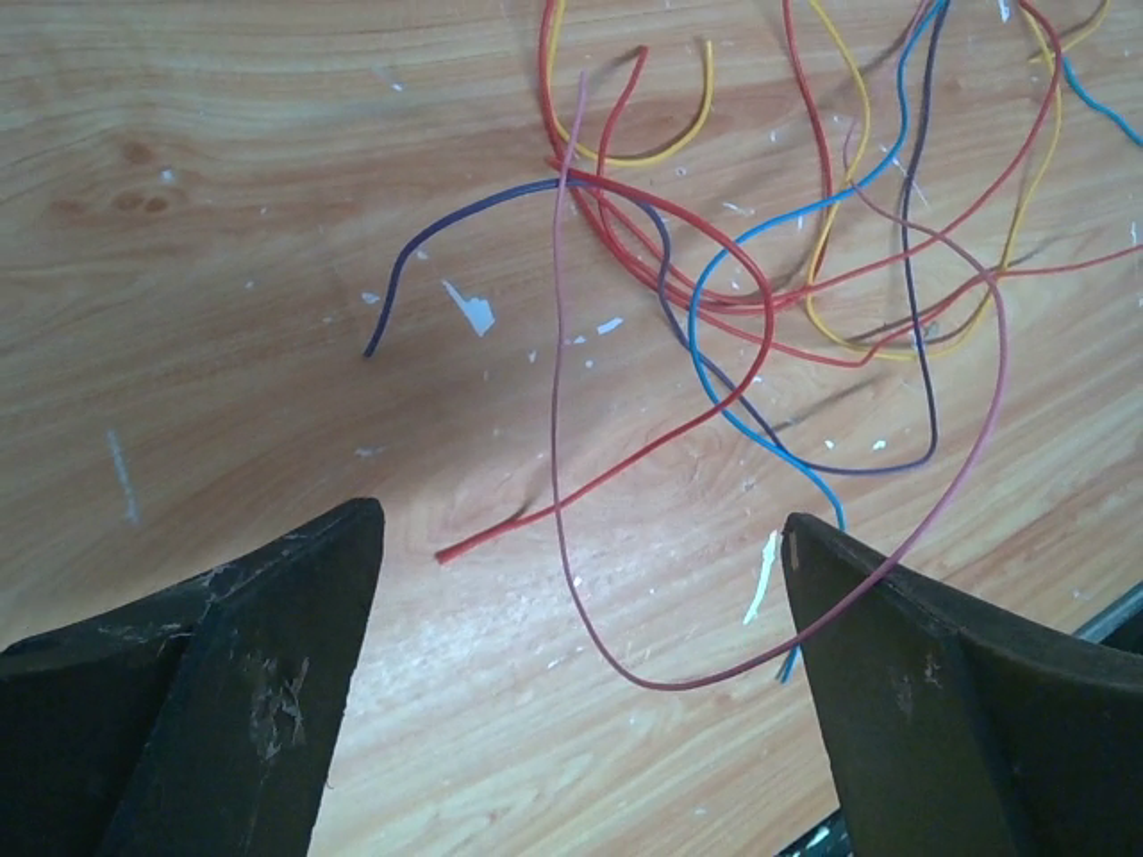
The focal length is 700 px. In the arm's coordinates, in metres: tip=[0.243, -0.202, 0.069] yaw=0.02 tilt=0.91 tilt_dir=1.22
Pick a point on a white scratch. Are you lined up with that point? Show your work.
White scratch: at (113, 438)
Spot straight below the gripper: (499, 489)
Error right in the image ≈ -0.094 m
Error up in the image ≈ 0.015 m
Image right, in the arm's axes = (cos(yaw), sin(yaw)) = (cos(0.02), sin(0.02)) = (1.000, 0.020)
Image up, in the arm's axes = (-sin(yaw), cos(yaw)) = (-0.020, 1.000)
Move = error right * image right + error up * image up = -0.094 * (1.000, 0.020) + 0.015 * (-0.020, 1.000) = (-0.094, 0.013) m
Target = tip + move = (0.243, -0.202) + (-0.094, 0.013) = (0.149, -0.189) m
Length of the move = sqrt((-0.094)^2 + 0.013^2) = 0.095 m
Lined up (within 0.02 m)? 0.095 >= 0.02, so no
